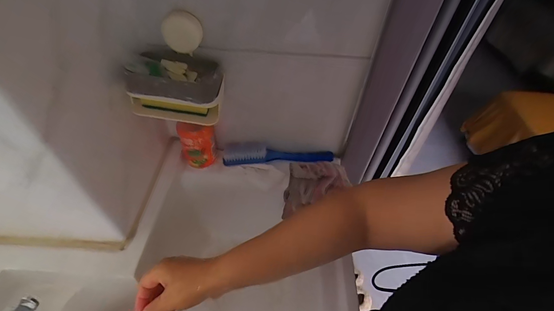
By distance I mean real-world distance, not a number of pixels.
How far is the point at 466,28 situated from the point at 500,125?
1.336 metres

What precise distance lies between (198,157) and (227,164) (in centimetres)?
6.1

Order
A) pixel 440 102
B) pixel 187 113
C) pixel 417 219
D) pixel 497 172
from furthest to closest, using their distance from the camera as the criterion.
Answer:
pixel 440 102 > pixel 187 113 > pixel 417 219 > pixel 497 172

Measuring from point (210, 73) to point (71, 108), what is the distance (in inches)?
7.84

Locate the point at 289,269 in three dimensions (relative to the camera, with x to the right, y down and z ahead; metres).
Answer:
(0.016, 0.146, 0.350)

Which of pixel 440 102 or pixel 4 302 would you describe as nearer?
pixel 4 302

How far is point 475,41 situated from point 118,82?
2.565 feet

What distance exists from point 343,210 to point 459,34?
565mm

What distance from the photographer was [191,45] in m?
0.415

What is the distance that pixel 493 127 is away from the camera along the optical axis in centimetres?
162.1

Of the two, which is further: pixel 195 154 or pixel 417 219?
pixel 195 154

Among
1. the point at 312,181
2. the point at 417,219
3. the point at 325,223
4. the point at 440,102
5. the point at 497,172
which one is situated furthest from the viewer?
the point at 440,102

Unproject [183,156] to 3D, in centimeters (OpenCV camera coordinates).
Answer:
(-18.8, 0.1, 54.7)

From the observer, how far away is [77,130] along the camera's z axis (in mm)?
315

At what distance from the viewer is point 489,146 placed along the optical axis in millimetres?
1653

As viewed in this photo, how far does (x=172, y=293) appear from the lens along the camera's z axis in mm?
326

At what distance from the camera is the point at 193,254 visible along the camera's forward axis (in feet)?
2.208

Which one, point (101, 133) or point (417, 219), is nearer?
point (417, 219)

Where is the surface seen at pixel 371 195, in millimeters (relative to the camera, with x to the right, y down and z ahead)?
(116, 50, 335)

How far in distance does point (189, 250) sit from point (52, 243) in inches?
11.49

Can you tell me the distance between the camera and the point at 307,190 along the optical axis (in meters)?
0.517

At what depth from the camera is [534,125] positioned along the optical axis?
5.125 feet

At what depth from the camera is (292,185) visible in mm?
545
